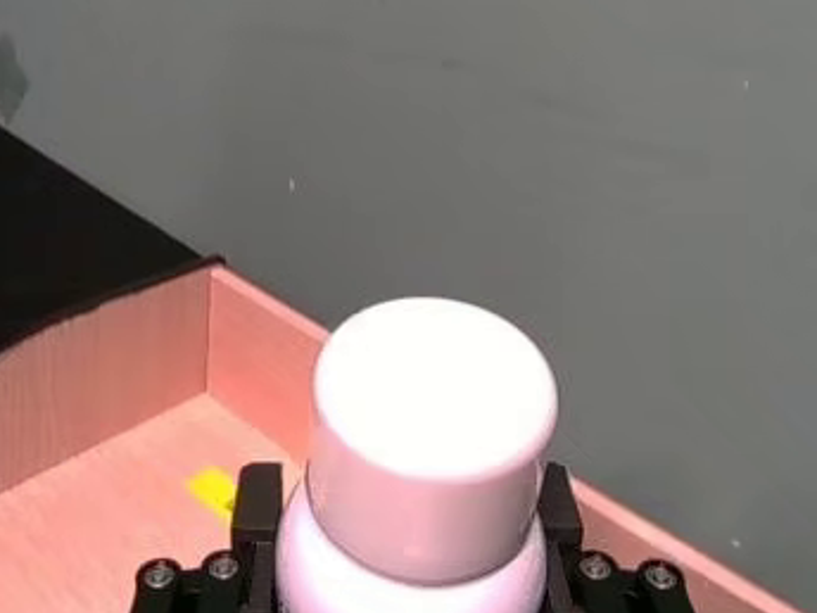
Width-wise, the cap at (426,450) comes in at 3.1 centimetres.
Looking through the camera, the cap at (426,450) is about 11.7 centimetres away.
